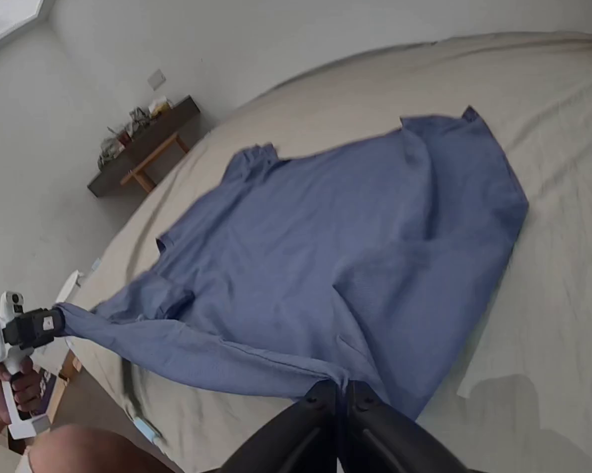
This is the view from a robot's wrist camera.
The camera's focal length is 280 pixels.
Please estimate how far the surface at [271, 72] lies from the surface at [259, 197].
120.1 cm

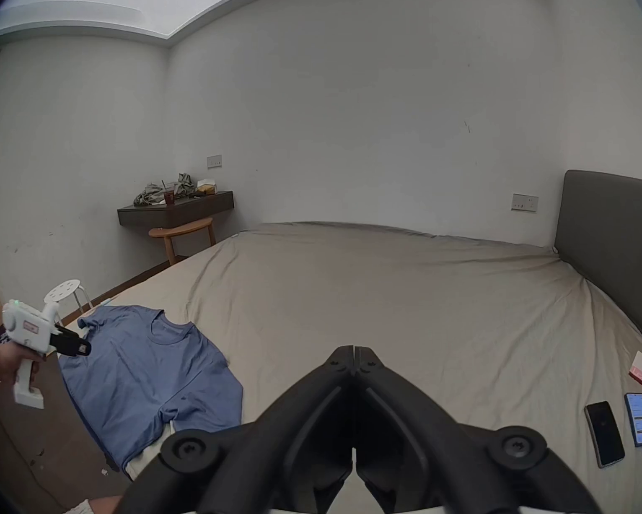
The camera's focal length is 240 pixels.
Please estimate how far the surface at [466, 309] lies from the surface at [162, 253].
251.0 cm

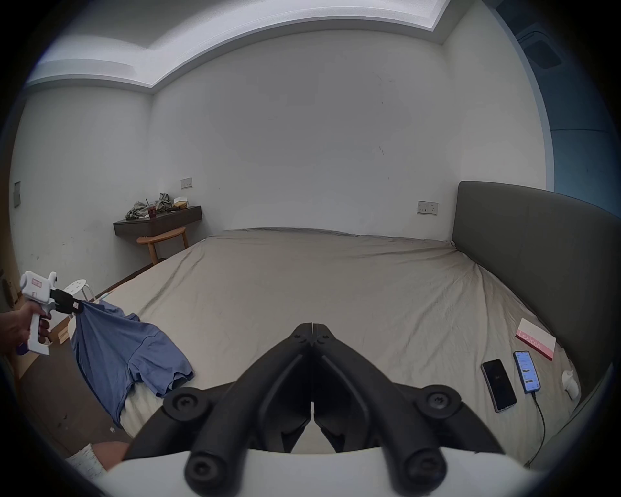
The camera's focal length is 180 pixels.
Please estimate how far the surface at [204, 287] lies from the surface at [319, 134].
123.6 cm

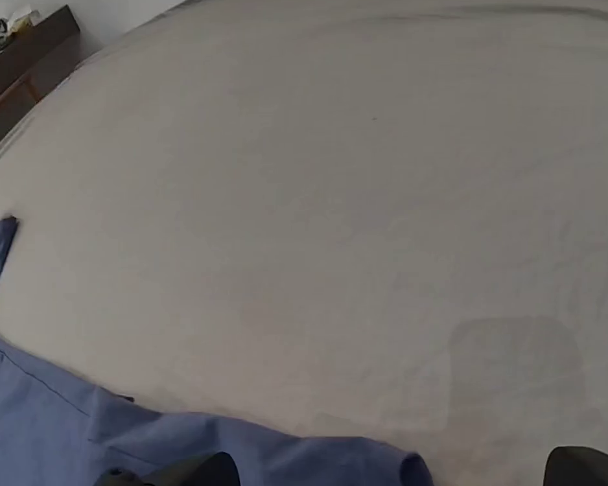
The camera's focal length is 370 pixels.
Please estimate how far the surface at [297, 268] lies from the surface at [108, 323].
12.3 cm

